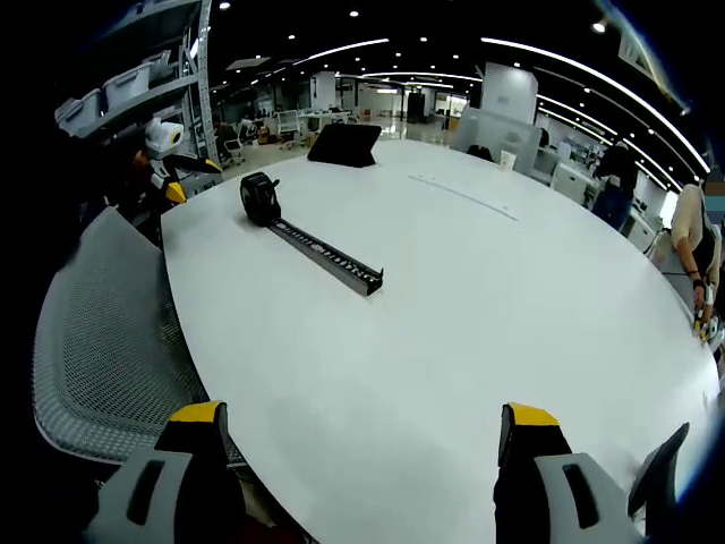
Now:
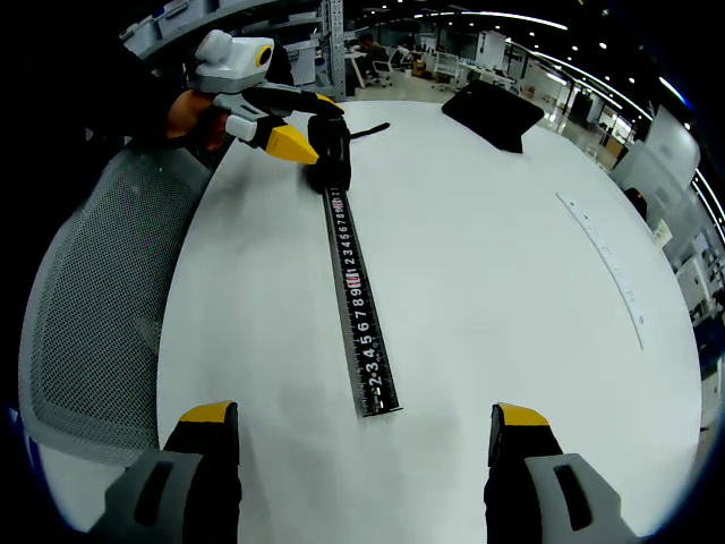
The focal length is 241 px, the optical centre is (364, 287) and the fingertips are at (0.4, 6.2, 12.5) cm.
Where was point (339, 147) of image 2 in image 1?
[270, 192]
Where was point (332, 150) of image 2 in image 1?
[263, 195]
